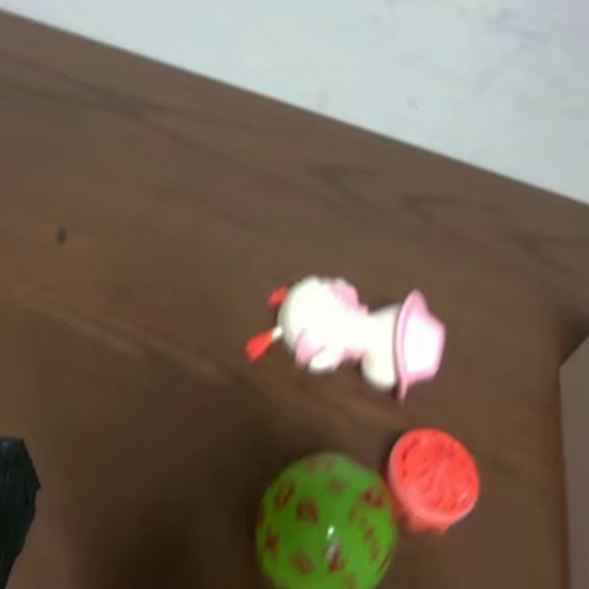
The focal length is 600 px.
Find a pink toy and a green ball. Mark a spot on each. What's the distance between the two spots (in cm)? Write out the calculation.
Pink toy: at (388, 339), depth ~ 36.3 cm
Green ball: at (328, 535), depth ~ 25.2 cm
Offset in the image plane ~ 8.0 cm
Depth offset = 36.3 - 25.2 = 11.1 cm
Total distance = sqrt(offset in the image plane**2 + depth offset**2) = sqrt(8.0**2 + 11.1**2) = 13.7 cm
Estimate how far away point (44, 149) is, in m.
0.48
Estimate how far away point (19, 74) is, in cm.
54.3
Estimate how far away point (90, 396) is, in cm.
33.6
